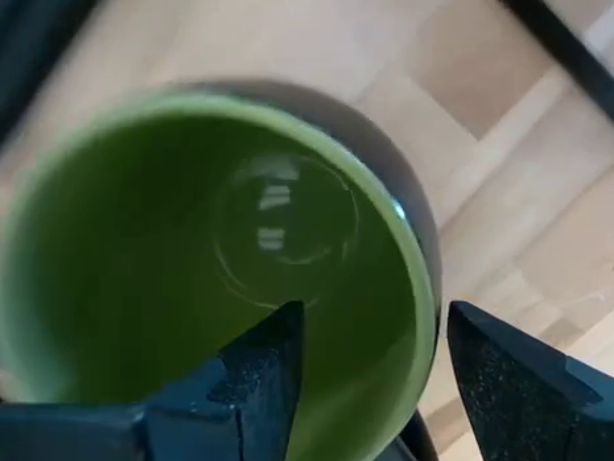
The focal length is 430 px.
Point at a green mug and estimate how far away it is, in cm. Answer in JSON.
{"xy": [206, 258], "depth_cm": 15.1}
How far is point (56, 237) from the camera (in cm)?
9.2
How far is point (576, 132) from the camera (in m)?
0.171
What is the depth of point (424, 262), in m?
0.075
